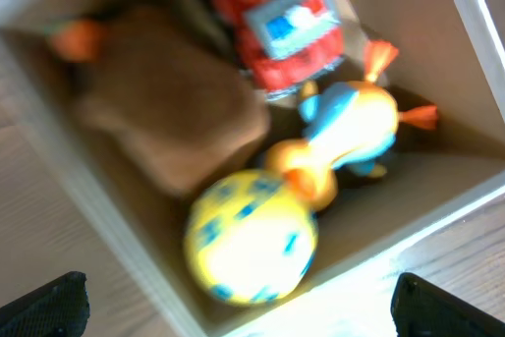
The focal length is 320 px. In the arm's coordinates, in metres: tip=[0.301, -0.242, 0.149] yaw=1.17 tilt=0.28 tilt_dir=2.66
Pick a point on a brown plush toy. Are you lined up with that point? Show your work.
Brown plush toy: pixel (172, 101)
Going straight down, the gripper lands at: (230, 228)
Error right in the image ~ -0.029 m
Error up in the image ~ 0.059 m
Image right, in the arm's axes = (cos(yaw), sin(yaw)) = (cos(1.17), sin(1.17)) = (0.390, 0.921)
Image up, in the arm's axes = (-sin(yaw), cos(yaw)) = (-0.921, 0.390)
Move = error right * image right + error up * image up = -0.029 * (0.390, 0.921) + 0.059 * (-0.921, 0.390) = (-0.066, -0.004) m
Target = tip + move = (0.301, -0.242) + (-0.066, -0.004) = (0.235, -0.246) m
Length of the move = sqrt((-0.066)**2 + (-0.004)**2) = 0.066 m
Lined up (within 0.02 m)? 0.066 >= 0.02, so no
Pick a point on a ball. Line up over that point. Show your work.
Ball: pixel (251, 239)
Going straight down, the gripper lands at: (230, 228)
Error right in the image ~ 0.010 m
Error up in the image ~ -0.005 m
Image right, in the arm's axes = (cos(yaw), sin(yaw)) = (cos(1.17), sin(1.17)) = (0.390, 0.921)
Image up, in the arm's axes = (-sin(yaw), cos(yaw)) = (-0.921, 0.390)
Move = error right * image right + error up * image up = 0.010 * (0.390, 0.921) + (-0.005) * (-0.921, 0.390) = (0.009, 0.007) m
Target = tip + move = (0.301, -0.242) + (0.009, 0.007) = (0.310, -0.235) m
Length of the move = sqrt(0.009**2 + 0.007**2) = 0.011 m
Lined up already (within 0.02 m)? 0.011 < 0.02, so yes
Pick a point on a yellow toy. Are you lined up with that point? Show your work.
Yellow toy: pixel (352, 116)
Going straight down, the gripper lands at: (230, 228)
Error right in the image ~ 0.072 m
Error up in the image ~ 0.053 m
Image right, in the arm's axes = (cos(yaw), sin(yaw)) = (cos(1.17), sin(1.17)) = (0.390, 0.921)
Image up, in the arm's axes = (-sin(yaw), cos(yaw)) = (-0.921, 0.390)
Move = error right * image right + error up * image up = 0.072 * (0.390, 0.921) + 0.053 * (-0.921, 0.390) = (-0.021, 0.087) m
Target = tip + move = (0.301, -0.242) + (-0.021, 0.087) = (0.280, -0.155) m
Length of the move = sqrt((-0.021)**2 + 0.087**2) = 0.089 m
Lined up (within 0.02 m)? 0.089 >= 0.02, so no
